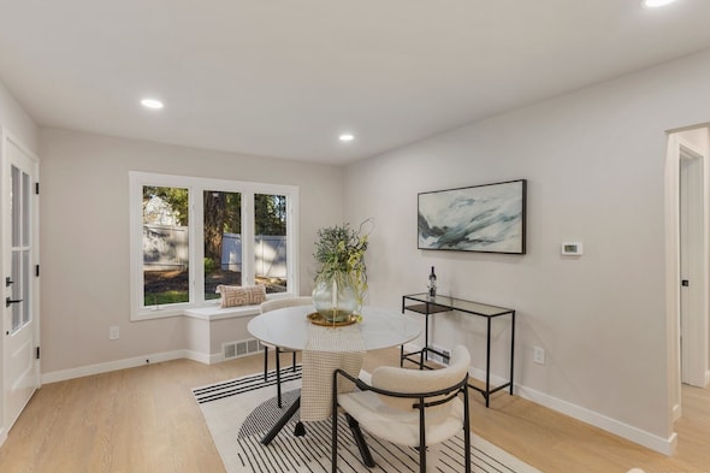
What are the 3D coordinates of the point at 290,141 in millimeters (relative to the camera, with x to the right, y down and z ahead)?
(-710, -1049, 3819)

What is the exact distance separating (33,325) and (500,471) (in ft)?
12.6

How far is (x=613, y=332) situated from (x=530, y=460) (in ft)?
3.40

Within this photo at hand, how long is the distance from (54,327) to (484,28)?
14.1 feet

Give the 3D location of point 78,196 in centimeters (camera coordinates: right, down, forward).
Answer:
(-275, -39, 340)

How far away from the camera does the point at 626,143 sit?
233cm

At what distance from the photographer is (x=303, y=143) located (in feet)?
12.9

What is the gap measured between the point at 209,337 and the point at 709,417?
14.2 feet

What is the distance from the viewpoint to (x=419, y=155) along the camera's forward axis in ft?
12.7

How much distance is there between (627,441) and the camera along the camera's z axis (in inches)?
90.2

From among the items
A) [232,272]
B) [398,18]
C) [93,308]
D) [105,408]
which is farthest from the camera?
[232,272]

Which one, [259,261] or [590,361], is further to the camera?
[259,261]

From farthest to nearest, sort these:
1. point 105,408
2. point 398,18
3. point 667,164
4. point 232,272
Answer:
point 232,272 > point 105,408 > point 667,164 > point 398,18

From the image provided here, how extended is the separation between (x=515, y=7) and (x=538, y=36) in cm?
33

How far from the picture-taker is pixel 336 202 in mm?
5131

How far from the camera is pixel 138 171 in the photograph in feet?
12.2

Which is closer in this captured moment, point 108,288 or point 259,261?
point 108,288

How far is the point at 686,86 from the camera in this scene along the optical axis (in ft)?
6.85

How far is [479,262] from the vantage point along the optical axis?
3232mm

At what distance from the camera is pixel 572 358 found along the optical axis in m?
2.59

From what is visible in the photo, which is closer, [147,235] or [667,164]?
[667,164]

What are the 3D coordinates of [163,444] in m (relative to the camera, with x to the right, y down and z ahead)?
(-1.26, 1.37, 2.24)

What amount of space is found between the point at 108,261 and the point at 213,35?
283 centimetres
